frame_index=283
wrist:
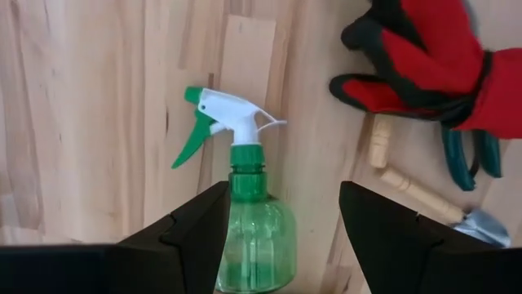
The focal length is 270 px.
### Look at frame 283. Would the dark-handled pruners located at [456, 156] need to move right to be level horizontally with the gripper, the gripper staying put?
No

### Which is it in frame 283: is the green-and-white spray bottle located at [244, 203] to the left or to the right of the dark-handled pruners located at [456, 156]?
Left

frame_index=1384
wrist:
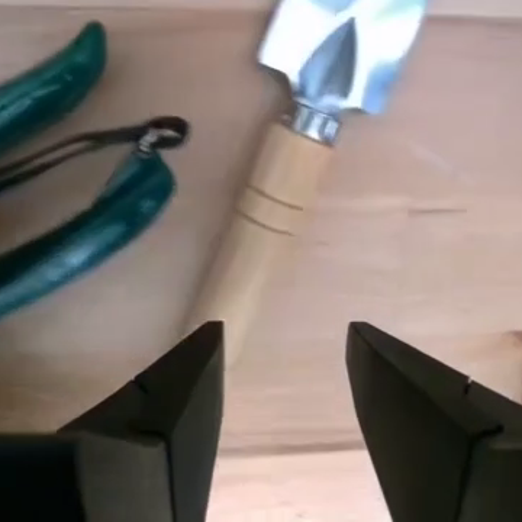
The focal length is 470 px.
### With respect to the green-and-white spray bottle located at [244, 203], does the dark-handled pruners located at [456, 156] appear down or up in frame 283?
Up

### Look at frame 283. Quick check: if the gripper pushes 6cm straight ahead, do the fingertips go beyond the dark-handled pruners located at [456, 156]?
No

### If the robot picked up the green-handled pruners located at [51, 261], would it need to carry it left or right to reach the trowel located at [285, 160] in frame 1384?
Right

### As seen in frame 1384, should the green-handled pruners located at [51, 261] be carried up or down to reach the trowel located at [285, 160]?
Up

